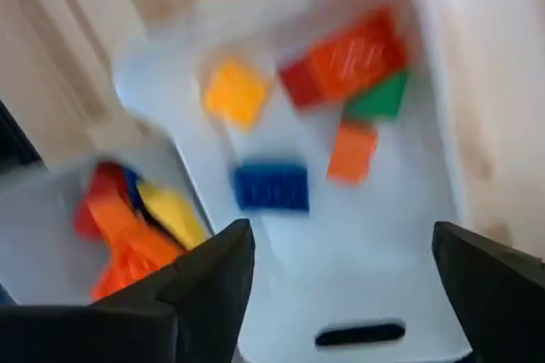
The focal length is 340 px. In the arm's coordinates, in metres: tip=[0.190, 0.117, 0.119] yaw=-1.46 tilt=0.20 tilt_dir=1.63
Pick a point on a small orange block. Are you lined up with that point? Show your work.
Small orange block: at (356, 137)
Where the gripper would land: (369, 153)
Error right in the picture: about -0.007 m
Error up in the picture: about 0.009 m
Picture right, in the arm's axes = (cos(yaw), sin(yaw)) = (cos(-1.46), sin(-1.46)) = (0.111, -0.994)
Picture up, in the arm's axes = (-sin(yaw), cos(yaw)) = (0.994, 0.111)
Move = error right * picture right + error up * picture up = -0.007 * (0.111, -0.994) + 0.009 * (0.994, 0.111) = (0.008, 0.008) m
New position = tip + move = (0.190, 0.117) + (0.008, 0.008) = (0.198, 0.125) m
Length of the move = sqrt(0.008^2 + 0.008^2) = 0.011 m
Lined up (within 0.02 m)? 0.011 < 0.02, so yes
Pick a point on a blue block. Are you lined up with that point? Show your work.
Blue block: at (270, 184)
Where the gripper would land: (369, 153)
Error right in the picture: about -0.063 m
Error up in the picture: about -0.026 m
Picture right, in the arm's axes = (cos(yaw), sin(yaw)) = (cos(-1.46), sin(-1.46)) = (0.111, -0.994)
Picture up, in the arm's axes = (-sin(yaw), cos(yaw)) = (0.994, 0.111)
Move = error right * picture right + error up * picture up = -0.063 * (0.111, -0.994) + (-0.026) * (0.994, 0.111) = (-0.033, 0.060) m
New position = tip + move = (0.190, 0.117) + (-0.033, 0.060) = (0.157, 0.177) m
Length of the move = sqrt((-0.033)^2 + 0.060^2) = 0.068 m
Lined up (within 0.02 m)? 0.068 >= 0.02, so no
